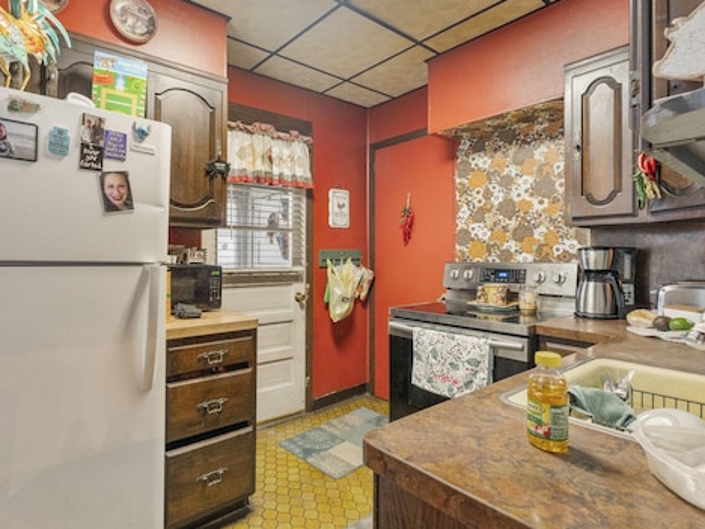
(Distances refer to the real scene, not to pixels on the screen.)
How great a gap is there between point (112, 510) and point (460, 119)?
264 centimetres

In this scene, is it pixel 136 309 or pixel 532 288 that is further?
pixel 532 288

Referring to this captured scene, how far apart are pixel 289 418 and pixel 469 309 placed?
1586 millimetres

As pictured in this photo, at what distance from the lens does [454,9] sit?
2.22m

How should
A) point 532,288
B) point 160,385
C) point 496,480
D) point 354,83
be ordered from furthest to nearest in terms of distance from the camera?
point 354,83, point 532,288, point 160,385, point 496,480

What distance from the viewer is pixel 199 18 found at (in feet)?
6.78

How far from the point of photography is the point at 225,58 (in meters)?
2.17

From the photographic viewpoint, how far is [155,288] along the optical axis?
49.6 inches

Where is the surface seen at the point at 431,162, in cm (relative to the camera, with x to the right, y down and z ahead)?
(58, -78, 313)

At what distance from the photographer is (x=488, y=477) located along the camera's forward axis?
0.54 meters

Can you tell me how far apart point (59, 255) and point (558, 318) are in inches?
86.0

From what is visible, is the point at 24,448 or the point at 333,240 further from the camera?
the point at 333,240

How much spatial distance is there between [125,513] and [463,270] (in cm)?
228

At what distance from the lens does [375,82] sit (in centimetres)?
305

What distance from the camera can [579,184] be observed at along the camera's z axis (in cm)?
214

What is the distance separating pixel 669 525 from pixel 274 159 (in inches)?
110

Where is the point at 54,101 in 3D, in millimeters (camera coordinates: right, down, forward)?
(-897, -488, 1082)

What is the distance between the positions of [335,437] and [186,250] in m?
1.64

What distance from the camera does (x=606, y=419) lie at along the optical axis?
0.84 meters

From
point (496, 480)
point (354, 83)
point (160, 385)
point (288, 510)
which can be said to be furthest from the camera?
point (354, 83)

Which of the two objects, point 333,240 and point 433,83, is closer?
point 433,83

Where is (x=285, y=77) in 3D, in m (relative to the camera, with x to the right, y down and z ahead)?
(-0.52, -1.38, 2.90)

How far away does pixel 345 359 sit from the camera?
11.1 feet
